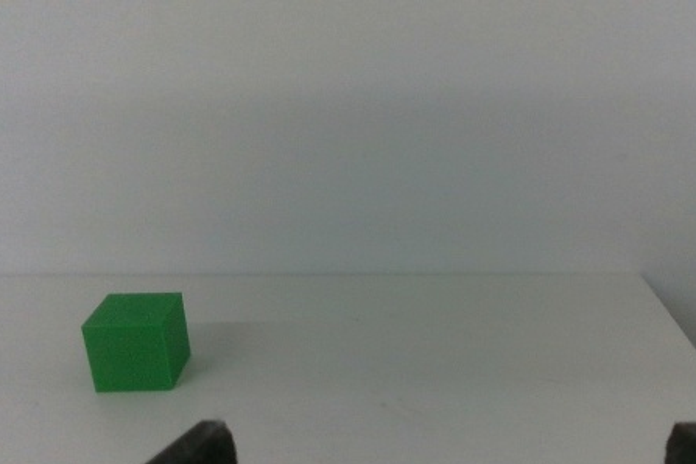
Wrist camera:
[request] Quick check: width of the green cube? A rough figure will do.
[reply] 3in.
